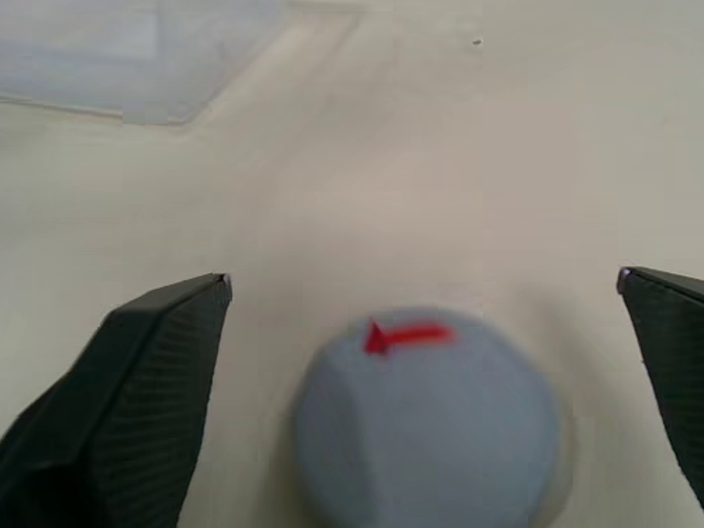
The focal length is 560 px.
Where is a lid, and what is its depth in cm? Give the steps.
Pixel: (428, 438)
Edge pixels: (323, 524), (529, 359)
Apparent size = sqrt((529 - 323)^2 + (524 - 359)^2) = 264 px
True size ≈ 5.1 cm
Depth = focal length * true size / apparent size = 560 * 5.1 / 264 = 10.8 cm
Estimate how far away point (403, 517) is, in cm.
9.1
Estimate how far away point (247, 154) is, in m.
0.20
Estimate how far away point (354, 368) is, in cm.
11.1
